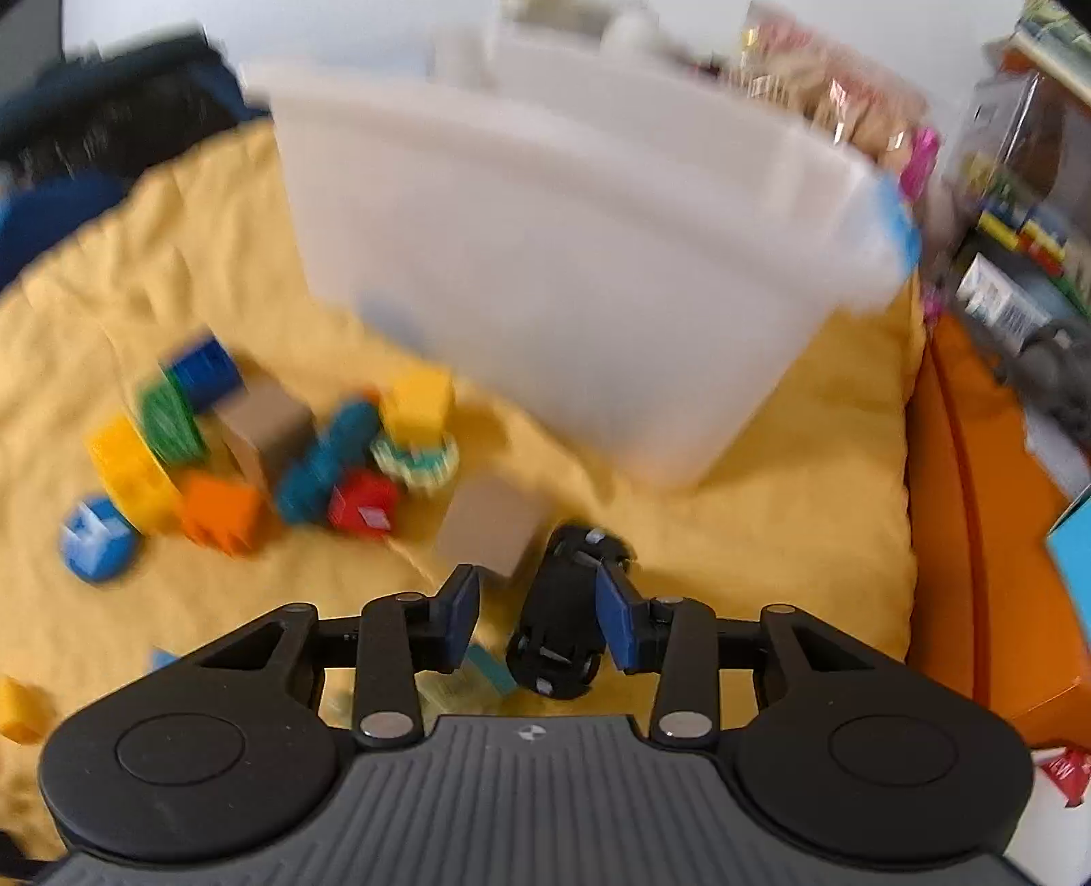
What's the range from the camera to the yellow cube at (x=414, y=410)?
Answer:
Depth: 18.4 cm.
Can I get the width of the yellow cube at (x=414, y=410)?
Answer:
About 2.7 cm.
